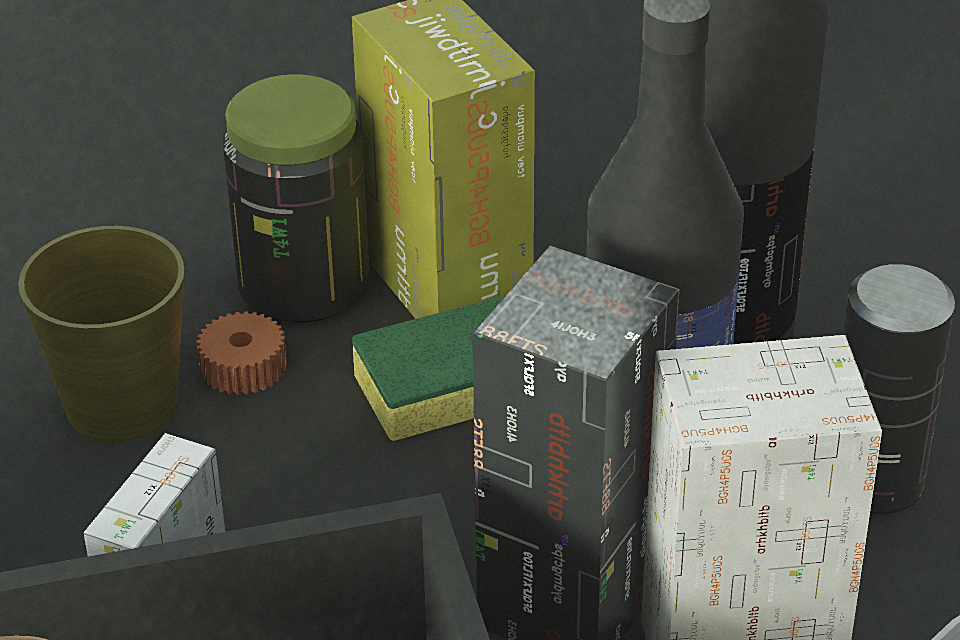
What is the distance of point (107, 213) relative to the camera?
53.68 inches

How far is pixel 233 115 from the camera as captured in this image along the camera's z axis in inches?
47.88

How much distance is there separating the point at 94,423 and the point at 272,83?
221 millimetres

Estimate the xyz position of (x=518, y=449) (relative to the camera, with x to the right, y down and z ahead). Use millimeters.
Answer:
(18, 60, 996)

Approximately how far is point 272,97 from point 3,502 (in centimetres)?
27.3

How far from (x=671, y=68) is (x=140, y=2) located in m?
0.675

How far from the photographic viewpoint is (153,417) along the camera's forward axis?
47.10 inches

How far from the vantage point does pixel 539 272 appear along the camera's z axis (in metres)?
0.998

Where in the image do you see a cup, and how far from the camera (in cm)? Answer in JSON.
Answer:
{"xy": [114, 359], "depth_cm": 114.9}

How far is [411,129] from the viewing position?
1187 mm

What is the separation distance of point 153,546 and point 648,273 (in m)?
0.266

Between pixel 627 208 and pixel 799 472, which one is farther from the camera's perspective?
pixel 627 208

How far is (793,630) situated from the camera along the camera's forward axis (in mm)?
1012

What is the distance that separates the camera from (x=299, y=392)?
123.1 centimetres

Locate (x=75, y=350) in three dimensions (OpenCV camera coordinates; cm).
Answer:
(-21.5, 1.6, 114.4)

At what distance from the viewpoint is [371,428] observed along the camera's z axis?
1.207 metres

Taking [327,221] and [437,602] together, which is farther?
[327,221]

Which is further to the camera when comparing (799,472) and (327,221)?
(327,221)

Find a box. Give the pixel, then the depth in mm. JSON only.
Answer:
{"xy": [444, 153], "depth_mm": 1173}
